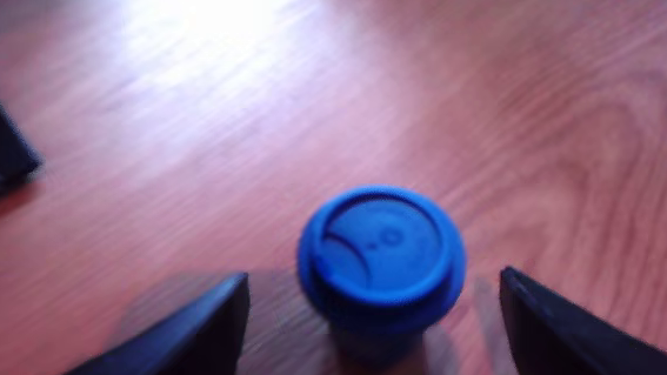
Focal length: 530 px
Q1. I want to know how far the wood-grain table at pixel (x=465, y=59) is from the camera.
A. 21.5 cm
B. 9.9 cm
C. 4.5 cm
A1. A

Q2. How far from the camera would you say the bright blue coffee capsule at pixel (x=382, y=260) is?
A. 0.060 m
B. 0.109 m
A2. B

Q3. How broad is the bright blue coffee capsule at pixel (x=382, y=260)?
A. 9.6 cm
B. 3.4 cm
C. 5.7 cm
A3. B

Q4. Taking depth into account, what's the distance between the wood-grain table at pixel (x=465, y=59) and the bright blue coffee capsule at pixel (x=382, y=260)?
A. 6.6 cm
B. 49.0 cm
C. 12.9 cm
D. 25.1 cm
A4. C

